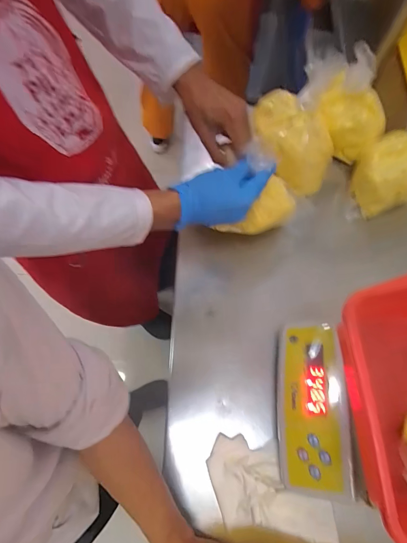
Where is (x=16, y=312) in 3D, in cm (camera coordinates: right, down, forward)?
(-12.4, 2.8, 21.1)

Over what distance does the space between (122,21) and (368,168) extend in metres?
0.477

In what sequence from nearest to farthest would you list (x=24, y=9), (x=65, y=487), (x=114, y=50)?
(x=65, y=487) < (x=24, y=9) < (x=114, y=50)

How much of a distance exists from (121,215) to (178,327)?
0.903 feet

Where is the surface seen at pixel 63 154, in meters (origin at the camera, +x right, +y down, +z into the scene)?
(-0.166, -0.137, 0.395)

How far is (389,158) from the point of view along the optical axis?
0.576 meters

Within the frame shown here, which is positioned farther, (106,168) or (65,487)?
(106,168)

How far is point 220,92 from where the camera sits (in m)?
0.449

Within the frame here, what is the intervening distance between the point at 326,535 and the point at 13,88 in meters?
0.667

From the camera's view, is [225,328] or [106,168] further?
[225,328]

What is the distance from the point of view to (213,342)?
567mm

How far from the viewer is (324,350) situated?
45.2 cm

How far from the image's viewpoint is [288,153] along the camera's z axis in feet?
2.015

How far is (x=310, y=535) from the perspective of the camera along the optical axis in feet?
1.316

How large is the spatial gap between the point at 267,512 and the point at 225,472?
3.29 inches

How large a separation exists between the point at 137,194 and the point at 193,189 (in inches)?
2.90

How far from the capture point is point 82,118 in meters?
0.411

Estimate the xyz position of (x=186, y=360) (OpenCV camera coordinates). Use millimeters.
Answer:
(-30, 165, 557)

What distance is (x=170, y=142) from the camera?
171.8 cm

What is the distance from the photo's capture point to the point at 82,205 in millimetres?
344

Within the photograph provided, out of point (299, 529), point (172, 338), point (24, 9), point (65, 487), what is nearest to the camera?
point (65, 487)

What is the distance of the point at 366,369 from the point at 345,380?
0.034 m

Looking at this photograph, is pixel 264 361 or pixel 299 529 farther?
pixel 264 361
